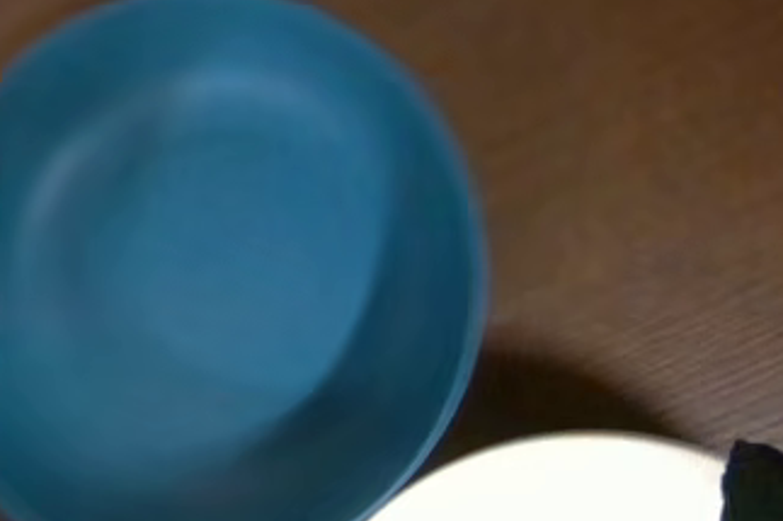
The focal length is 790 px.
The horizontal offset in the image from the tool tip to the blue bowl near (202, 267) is 4.3 cm to the left.
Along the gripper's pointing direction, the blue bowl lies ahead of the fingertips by 20.4 cm.
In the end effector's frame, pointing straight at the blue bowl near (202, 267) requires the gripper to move down.
